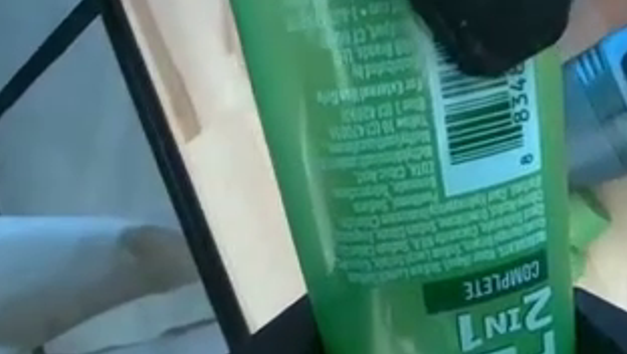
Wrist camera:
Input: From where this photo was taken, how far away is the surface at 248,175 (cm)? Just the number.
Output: 35.3
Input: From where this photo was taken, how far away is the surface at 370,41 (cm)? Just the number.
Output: 7.1
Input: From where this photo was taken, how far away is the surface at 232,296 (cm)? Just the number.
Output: 36.4
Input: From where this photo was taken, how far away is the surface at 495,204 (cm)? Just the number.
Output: 7.5
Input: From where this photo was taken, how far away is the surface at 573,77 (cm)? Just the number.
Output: 20.7
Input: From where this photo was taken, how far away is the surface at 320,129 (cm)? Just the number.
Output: 7.6
